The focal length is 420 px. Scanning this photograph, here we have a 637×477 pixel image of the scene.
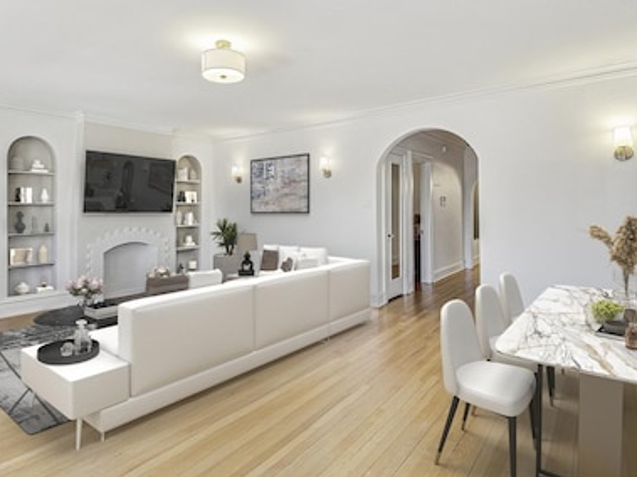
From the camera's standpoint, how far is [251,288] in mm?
3426

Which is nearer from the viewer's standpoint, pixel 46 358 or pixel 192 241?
pixel 46 358

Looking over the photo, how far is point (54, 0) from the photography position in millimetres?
2505

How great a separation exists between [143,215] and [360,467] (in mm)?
5477

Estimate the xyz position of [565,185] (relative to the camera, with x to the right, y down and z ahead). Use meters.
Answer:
(2.52, -0.57, 4.61)

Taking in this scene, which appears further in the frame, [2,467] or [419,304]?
[419,304]

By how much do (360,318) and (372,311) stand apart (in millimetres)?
695

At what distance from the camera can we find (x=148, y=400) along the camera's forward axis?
8.78ft

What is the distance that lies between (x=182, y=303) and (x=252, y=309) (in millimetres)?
757

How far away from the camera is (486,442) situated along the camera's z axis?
2.69 m

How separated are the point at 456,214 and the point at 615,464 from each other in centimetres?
787

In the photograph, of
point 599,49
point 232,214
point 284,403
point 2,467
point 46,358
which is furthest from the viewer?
point 232,214

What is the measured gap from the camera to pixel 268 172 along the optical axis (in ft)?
23.1

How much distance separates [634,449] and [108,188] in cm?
627

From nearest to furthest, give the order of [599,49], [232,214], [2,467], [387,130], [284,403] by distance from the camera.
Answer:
[2,467]
[284,403]
[599,49]
[387,130]
[232,214]

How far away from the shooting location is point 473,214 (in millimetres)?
10774

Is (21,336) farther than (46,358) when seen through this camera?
Yes

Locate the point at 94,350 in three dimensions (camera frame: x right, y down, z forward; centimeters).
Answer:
(-152, 75, 269)

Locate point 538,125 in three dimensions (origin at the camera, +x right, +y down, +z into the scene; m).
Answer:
(2.32, -1.23, 4.70)

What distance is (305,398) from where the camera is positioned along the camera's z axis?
3127mm

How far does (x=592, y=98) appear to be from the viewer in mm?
4420

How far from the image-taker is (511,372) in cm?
251

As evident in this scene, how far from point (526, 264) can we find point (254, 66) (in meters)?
3.61
